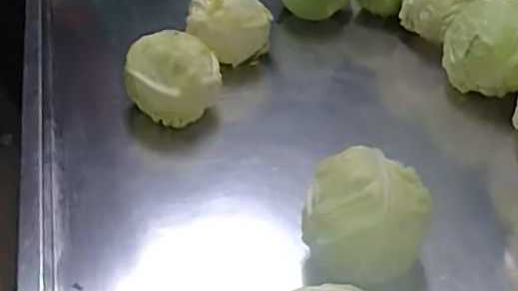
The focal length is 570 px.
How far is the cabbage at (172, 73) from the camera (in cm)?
67.2
